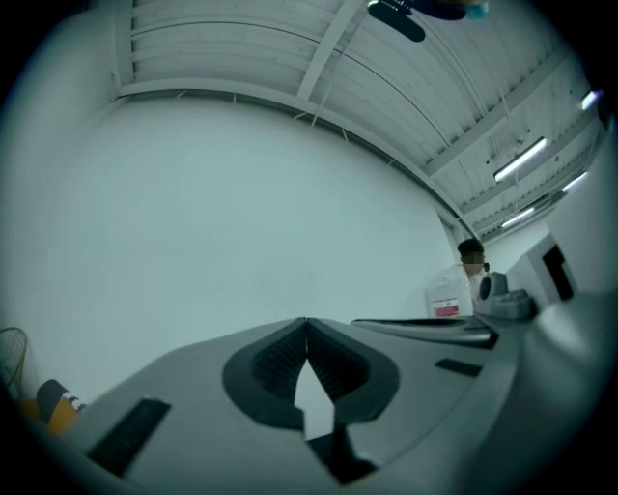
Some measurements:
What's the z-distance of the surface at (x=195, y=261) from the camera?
Approximately 0.401m

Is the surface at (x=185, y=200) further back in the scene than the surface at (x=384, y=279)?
No

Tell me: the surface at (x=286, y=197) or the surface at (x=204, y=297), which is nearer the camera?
The surface at (x=204, y=297)

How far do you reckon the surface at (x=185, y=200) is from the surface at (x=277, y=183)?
Approximately 0.405m

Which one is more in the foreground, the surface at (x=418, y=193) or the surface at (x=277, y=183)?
The surface at (x=277, y=183)

